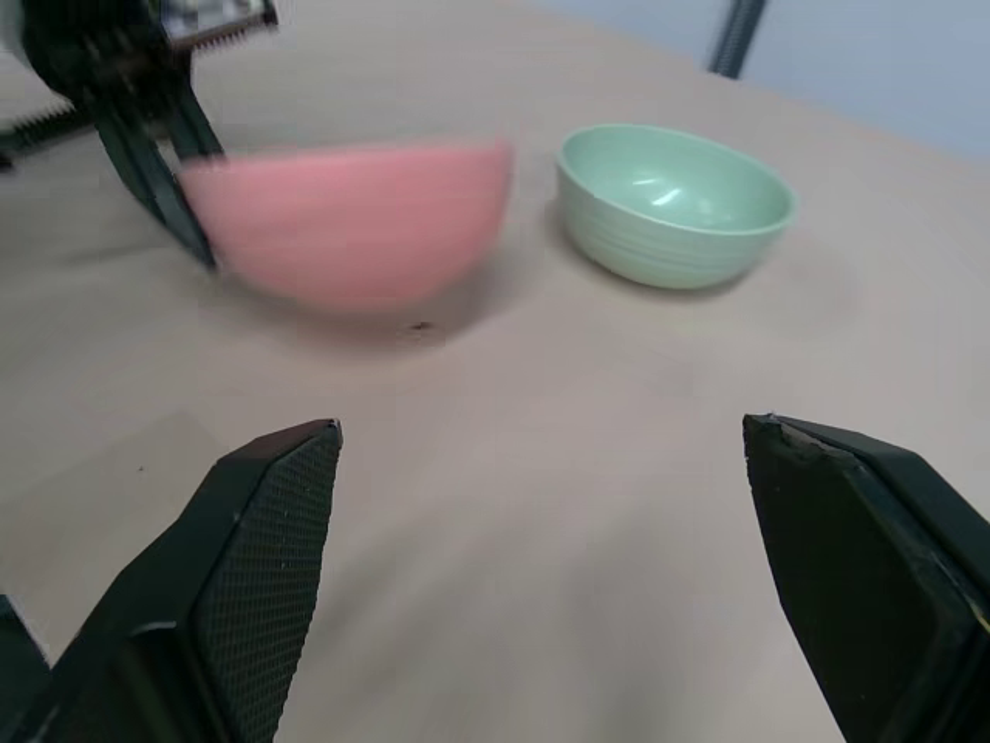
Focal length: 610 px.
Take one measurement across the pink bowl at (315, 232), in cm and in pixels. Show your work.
Physical size ≈ 11.2 cm
Opposite edges: (210, 240), (502, 220)
Size in pixels = √((502 − 210)² + (240 − 220)²) = 293 px
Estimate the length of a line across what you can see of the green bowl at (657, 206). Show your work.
Physical size ≈ 11.2 cm
Opposite edges: (558, 182), (777, 236)
Size in pixels = √((777 − 558)² + (236 − 182)²) = 226 px
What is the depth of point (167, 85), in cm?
23.7
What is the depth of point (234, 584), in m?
0.062
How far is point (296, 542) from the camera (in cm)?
8.0
